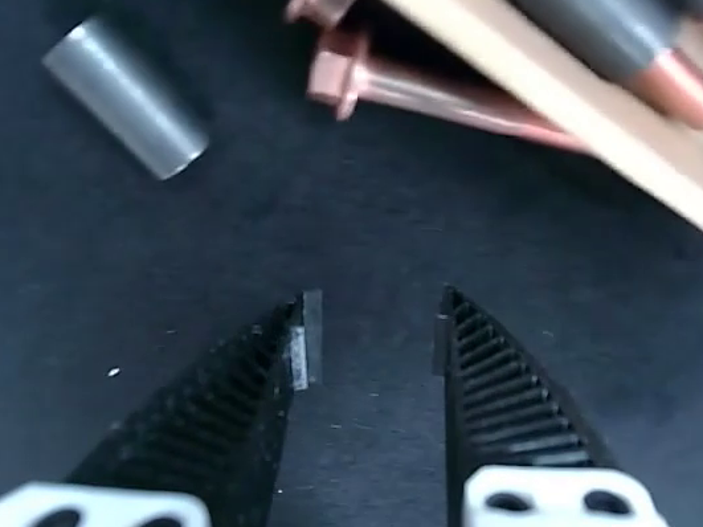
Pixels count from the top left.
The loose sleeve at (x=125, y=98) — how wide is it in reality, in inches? About 0.7 in, judging by the image.
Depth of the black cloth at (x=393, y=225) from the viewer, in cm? Approximately 15.1 cm.
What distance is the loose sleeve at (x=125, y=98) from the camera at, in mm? Around 136 mm.
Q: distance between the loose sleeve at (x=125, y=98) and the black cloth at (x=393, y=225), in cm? Around 6.9 cm.
